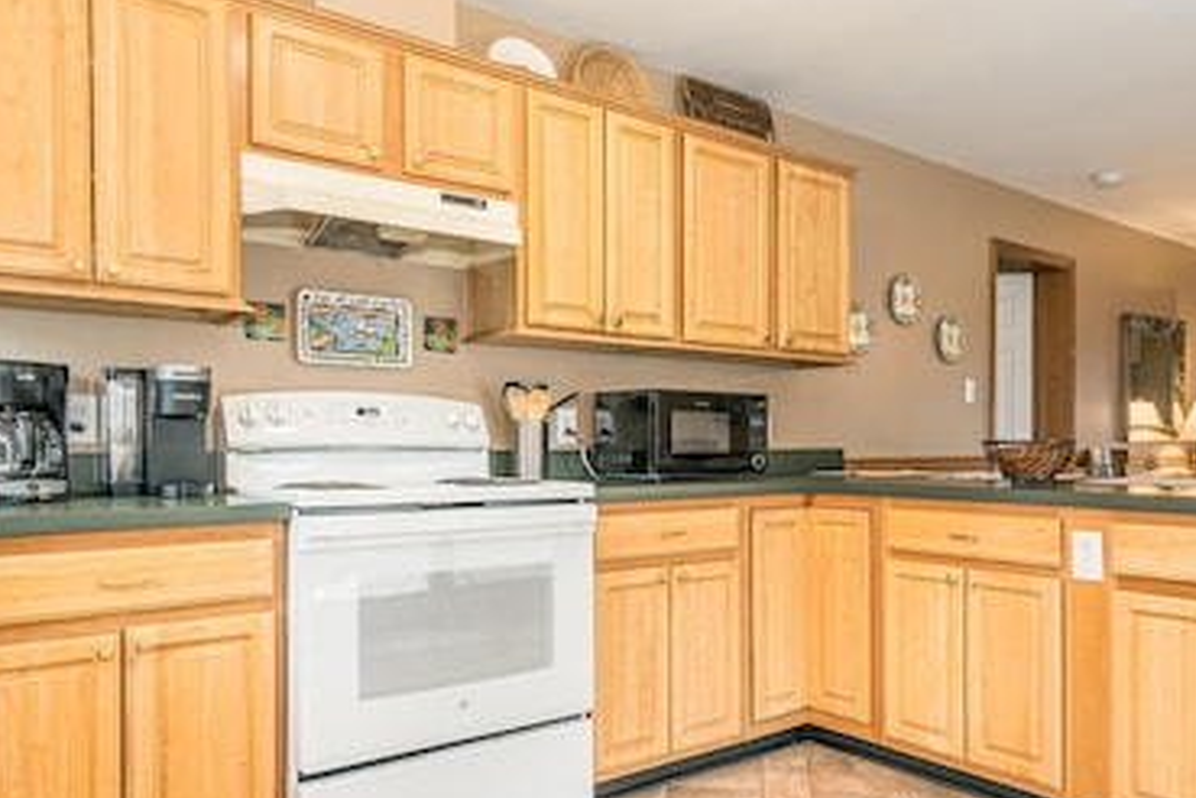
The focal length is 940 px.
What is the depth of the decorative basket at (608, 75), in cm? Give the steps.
Endpoints: (567, 64), (651, 93)
Real size ≈ 31.5 cm
Apparent size = sqrt((651 - 567)^2 + (93 - 64)^2) = 89 px
Depth = focal length * real size / apparent size = 940 * 31.5 / 89 = 332.7 cm
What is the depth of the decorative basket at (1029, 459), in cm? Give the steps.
Endpoints: (984, 453), (1075, 451)
Real size ≈ 27.5 cm
Apparent size = sqrt((1075 - 984)^2 + (453 - 451)^2) = 91 px
Depth = focal length * real size / apparent size = 940 * 27.5 / 91 = 284.1 cm
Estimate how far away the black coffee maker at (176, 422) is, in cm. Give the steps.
Endpoints: (177, 364), (177, 495)
Real size ≈ 32.6 cm
Apparent size = 495 - 364 = 131 px
Depth = focal length * real size / apparent size = 940 * 32.6 / 131 = 233.9 cm
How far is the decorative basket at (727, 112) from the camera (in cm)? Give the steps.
Endpoints: (678, 92), (774, 123)
Real size ≈ 39.8 cm
Apparent size = sqrt((774 - 678)^2 + (123 - 92)^2) = 101 px
Depth = focal length * real size / apparent size = 940 * 39.8 / 101 = 370.4 cm
